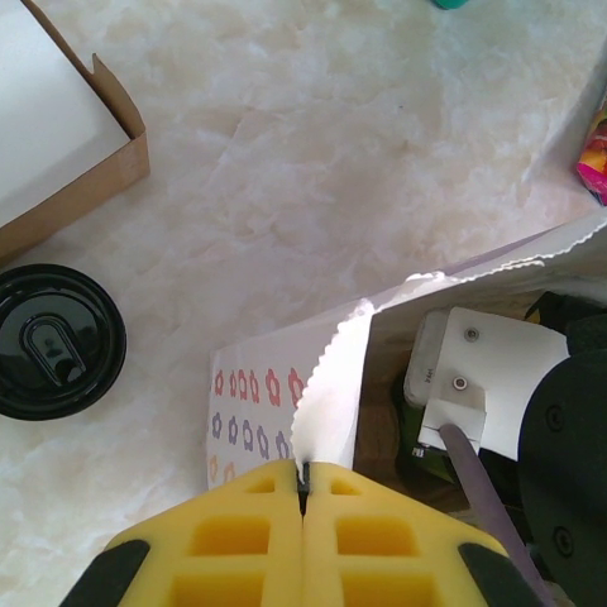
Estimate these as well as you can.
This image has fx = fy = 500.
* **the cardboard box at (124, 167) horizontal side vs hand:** left
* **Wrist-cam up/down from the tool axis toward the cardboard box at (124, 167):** up
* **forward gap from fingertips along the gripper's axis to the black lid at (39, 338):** 0.190 m
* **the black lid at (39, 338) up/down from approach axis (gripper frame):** 0.076 m down
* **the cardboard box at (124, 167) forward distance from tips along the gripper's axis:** 0.251 m
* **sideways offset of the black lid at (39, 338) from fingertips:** 0.160 m left
